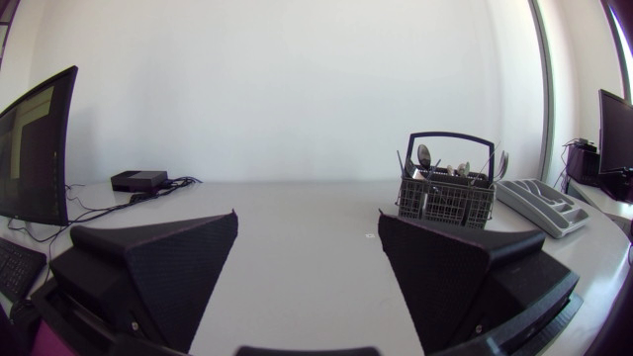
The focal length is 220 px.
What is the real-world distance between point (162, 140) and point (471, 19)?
1469 millimetres

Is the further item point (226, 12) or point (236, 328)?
point (226, 12)

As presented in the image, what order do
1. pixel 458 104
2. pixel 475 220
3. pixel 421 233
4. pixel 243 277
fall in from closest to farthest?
pixel 421 233 < pixel 243 277 < pixel 475 220 < pixel 458 104

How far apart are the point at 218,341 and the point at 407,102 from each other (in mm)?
870

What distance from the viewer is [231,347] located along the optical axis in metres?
0.182

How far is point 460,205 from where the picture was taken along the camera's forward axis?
38.5 cm

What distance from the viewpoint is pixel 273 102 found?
0.755 m

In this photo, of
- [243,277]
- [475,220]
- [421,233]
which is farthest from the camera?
[475,220]

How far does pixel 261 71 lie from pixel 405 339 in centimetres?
80.6

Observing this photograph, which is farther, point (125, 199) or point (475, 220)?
point (125, 199)

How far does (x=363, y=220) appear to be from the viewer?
51.3 cm

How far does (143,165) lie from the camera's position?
791 millimetres

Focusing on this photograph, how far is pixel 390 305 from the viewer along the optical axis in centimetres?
24.9

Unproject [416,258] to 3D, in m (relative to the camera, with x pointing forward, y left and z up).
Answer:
(0.071, -0.041, -0.036)

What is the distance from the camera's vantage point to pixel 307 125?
776 mm

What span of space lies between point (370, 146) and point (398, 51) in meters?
0.381

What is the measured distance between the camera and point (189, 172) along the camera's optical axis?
0.804 m

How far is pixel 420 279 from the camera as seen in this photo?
0.217 feet

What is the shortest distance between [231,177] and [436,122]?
32.68 inches

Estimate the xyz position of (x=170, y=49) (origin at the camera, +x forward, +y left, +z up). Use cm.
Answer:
(69.0, 54.2, 44.2)

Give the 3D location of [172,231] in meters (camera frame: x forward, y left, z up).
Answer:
(0.058, 0.041, -0.022)

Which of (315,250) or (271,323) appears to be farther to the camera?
(315,250)

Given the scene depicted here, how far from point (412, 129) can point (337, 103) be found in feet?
1.015
